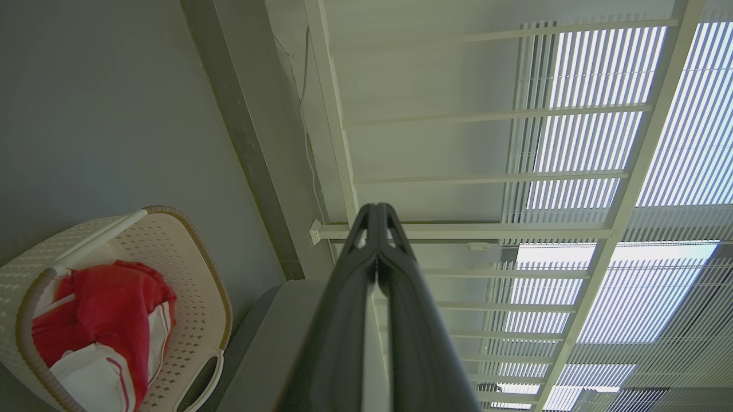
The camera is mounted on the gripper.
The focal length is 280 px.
> camera to the point at (141, 285) longer than camera to the basket located at (189, 275)? Write 1 for yes and 0 for no.
0
> How far away does the point at (54, 197) sit from the point where this was shot?
34.6 cm, roughly.
> depth from camera for the point at (393, 133)
I'd say 101.9 cm.
> I'd like the distance from the camera to the point at (607, 371).
I'd say 134.4 cm.
> Which is closer: the point at (339, 104), the point at (665, 230)?
Pretty sure it's the point at (339, 104).
> what is distance of the point at (243, 112) to the camera
66.5 cm.
> In the actual world, the basket located at (189, 275) is how far from the point at (243, 112)?
approx 39.4 cm
> how far the point at (607, 371) from the point at (54, 197)
I get 212.5 cm.
